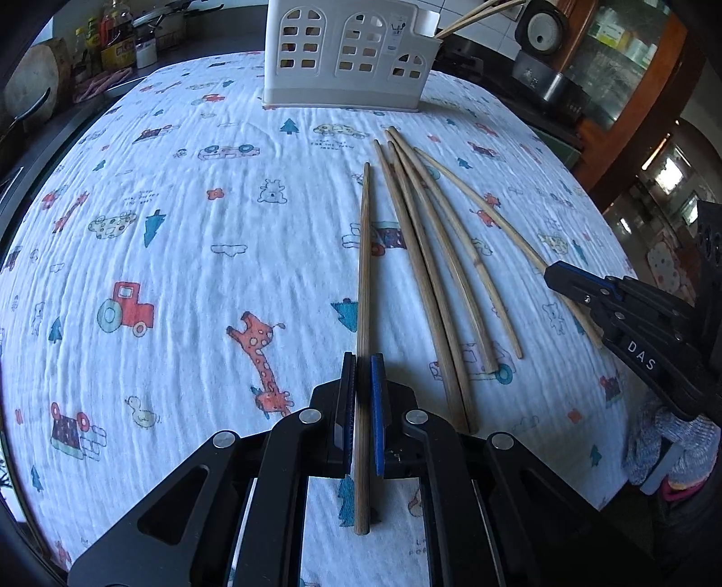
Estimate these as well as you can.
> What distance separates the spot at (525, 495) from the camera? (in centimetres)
4.1
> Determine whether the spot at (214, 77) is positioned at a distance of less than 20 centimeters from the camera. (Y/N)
N
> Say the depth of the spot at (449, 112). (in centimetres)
33.3
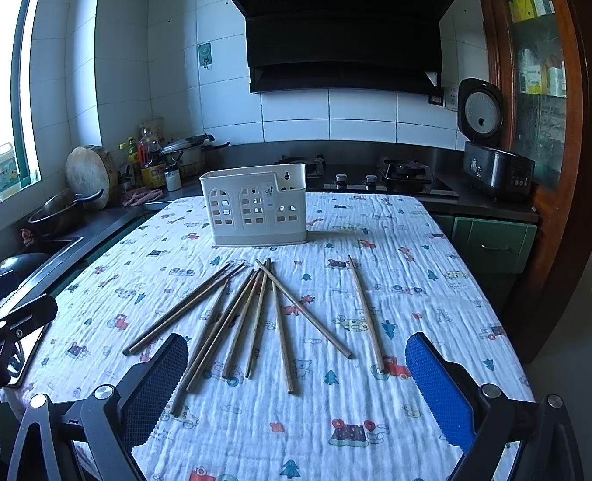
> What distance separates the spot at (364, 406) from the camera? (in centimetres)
21.6
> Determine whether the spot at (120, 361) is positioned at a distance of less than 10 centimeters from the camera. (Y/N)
N
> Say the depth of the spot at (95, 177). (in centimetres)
86.4
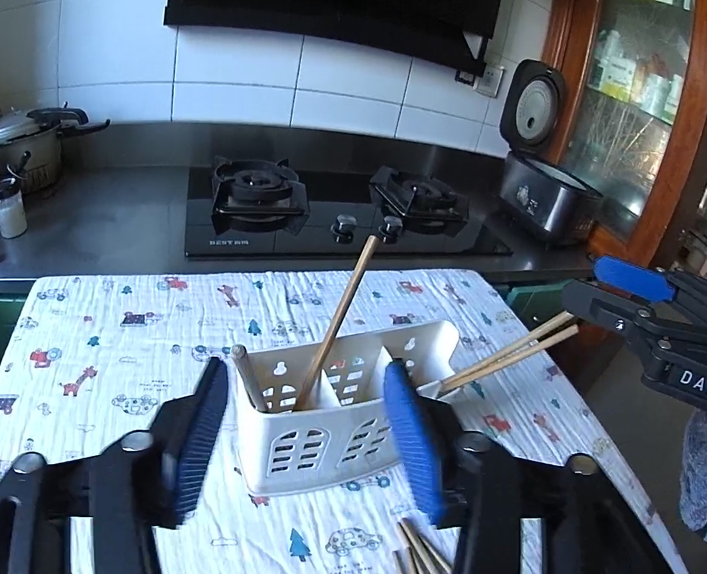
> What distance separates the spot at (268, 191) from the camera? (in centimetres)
79.2
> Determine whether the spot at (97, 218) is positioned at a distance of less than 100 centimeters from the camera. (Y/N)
Y
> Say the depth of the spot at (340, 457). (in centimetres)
30.7
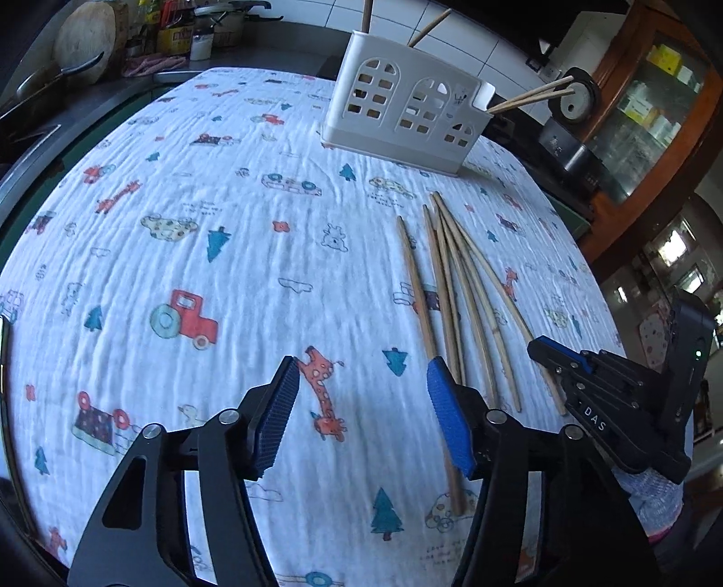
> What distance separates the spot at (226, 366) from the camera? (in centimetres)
13.5
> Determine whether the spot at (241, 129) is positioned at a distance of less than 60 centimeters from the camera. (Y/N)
Y
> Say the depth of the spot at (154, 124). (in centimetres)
23.4
